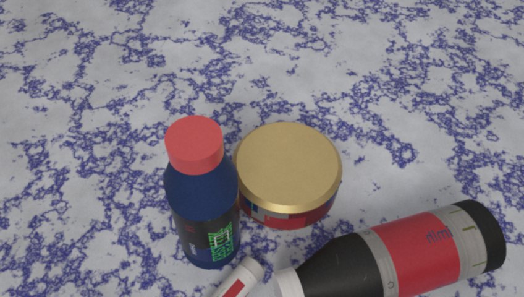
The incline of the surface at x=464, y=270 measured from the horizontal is 65°.
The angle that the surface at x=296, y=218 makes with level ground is 90°.
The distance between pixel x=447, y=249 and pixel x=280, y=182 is 11.9 centimetres.
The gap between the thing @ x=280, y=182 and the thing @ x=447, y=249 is 2.5 centimetres.
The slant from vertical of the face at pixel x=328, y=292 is 47°.
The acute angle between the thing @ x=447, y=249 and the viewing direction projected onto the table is 71°.
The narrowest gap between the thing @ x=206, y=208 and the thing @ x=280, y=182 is 1.1 centimetres.
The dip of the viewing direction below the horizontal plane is 54°.
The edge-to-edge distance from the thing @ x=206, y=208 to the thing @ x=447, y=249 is 3.4 centimetres.
